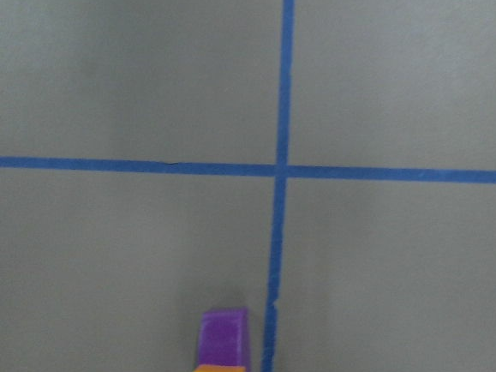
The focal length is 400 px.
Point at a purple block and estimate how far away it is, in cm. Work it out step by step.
Position in the image: (224, 343)
Opposite edges: (199, 351), (248, 347)
Apparent span = sqrt((248 - 199)^2 + (351 - 347)^2) = 49 px
Real span: about 3.6 cm
Distance from the camera = focal length * real span / apparent span = 400 * 3.6 / 49 = 29.4 cm
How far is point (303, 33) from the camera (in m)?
0.336
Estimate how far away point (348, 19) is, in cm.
33.3
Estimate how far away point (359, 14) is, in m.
0.332
